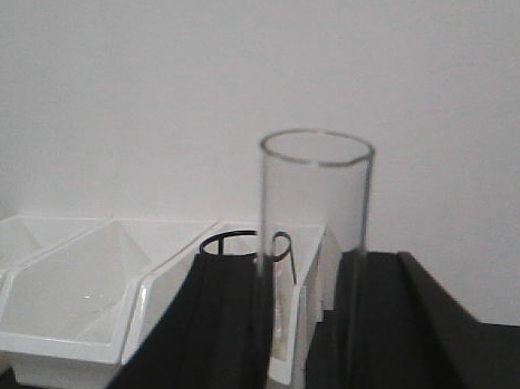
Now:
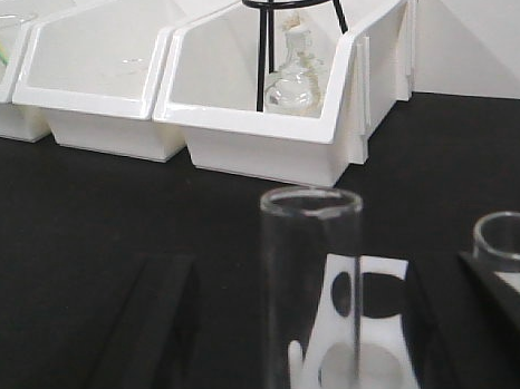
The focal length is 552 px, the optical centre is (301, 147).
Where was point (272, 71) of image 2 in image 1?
hidden
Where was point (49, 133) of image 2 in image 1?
[9, 372]
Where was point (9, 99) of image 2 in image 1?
out of view
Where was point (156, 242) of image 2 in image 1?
out of view
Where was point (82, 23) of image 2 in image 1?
[50, 266]
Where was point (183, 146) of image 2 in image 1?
hidden
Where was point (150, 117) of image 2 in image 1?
[118, 361]
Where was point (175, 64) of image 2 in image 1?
[144, 311]
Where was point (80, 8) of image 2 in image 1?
[49, 251]
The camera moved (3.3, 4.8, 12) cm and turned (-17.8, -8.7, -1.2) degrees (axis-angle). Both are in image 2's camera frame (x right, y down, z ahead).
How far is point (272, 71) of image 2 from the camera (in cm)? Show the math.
Same point in image 1: hidden, so can't triangulate
Estimated depth ~ 48.0 cm
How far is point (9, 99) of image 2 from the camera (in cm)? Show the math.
Same point in image 1: out of view, so can't triangulate
Estimated depth ~ 50.1 cm
